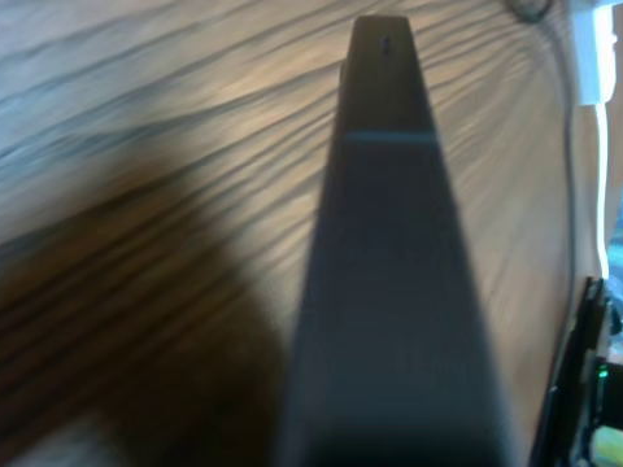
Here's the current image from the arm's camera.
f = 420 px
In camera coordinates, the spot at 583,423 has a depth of 34.2 cm.
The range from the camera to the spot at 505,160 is 27.0 cm.
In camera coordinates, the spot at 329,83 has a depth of 14.3 cm.
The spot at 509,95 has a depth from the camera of 27.1 cm.
